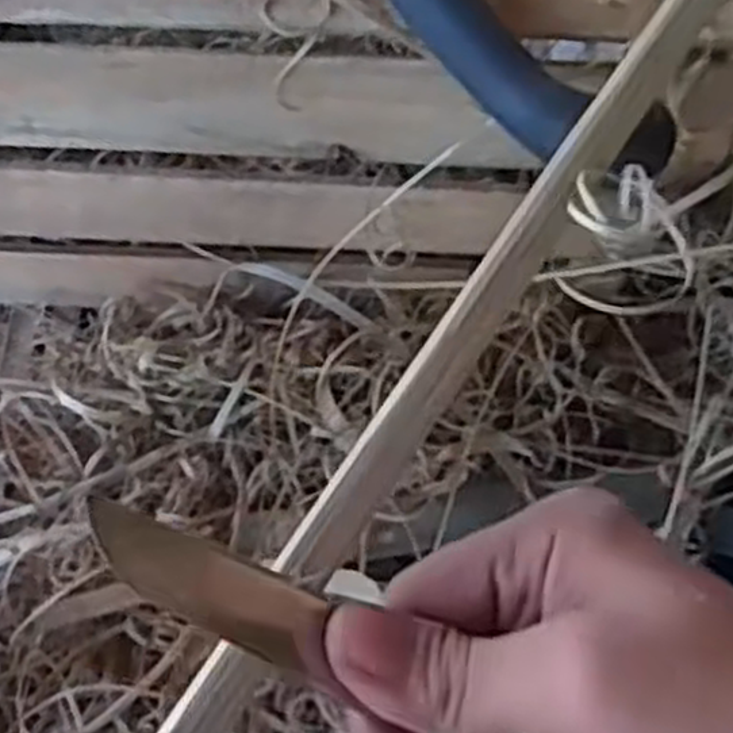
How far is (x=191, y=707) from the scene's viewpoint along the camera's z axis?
228 millimetres

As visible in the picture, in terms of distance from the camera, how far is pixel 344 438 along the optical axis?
0.69 metres

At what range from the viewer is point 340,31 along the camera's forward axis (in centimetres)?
48.2

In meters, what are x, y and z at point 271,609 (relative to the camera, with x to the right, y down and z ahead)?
(-0.021, 0.051, 0.226)

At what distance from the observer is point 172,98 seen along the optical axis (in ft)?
1.70

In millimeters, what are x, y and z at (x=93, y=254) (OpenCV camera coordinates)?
(-201, -82, 729)

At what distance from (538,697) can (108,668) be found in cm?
52.1

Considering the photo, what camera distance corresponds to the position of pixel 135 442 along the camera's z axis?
0.72 meters

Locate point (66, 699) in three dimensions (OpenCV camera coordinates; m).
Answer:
(-0.189, 0.207, 0.647)

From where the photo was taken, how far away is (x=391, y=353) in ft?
2.36

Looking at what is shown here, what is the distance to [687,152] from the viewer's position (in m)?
0.56

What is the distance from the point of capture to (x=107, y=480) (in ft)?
2.33

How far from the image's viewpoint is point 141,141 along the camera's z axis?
0.56 m

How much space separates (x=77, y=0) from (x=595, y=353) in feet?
1.49
